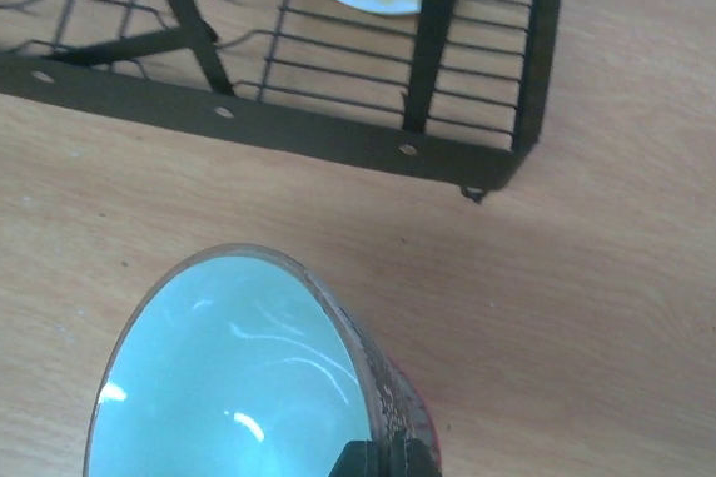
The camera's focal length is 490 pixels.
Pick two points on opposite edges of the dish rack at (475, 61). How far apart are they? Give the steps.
Actual size ≈ 28.1 cm
Edge pixels: (31, 98), (545, 98)
Size in pixels = 545 - 31 = 514 px
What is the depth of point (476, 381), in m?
0.28
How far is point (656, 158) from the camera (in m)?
0.31
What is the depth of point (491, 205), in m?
0.30
